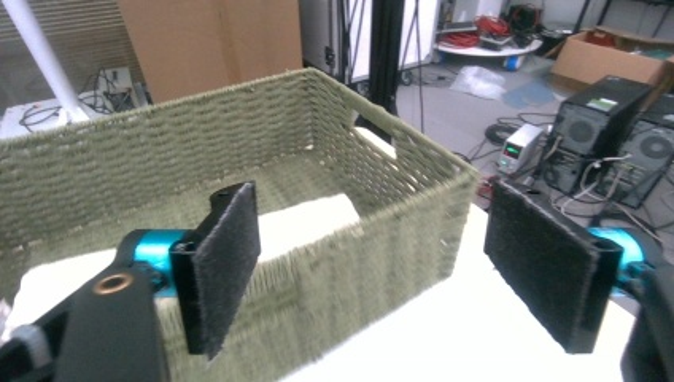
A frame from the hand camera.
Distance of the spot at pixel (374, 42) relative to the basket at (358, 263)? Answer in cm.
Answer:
approximately 113.2 cm
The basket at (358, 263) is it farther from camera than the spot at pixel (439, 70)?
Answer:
no
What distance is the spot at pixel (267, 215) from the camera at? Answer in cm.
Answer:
approximately 36.5 cm
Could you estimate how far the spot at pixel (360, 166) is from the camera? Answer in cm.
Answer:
approximately 39.9 cm
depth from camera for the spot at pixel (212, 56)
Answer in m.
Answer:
approximately 1.556 m
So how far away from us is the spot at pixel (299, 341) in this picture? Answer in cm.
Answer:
approximately 24.5 cm
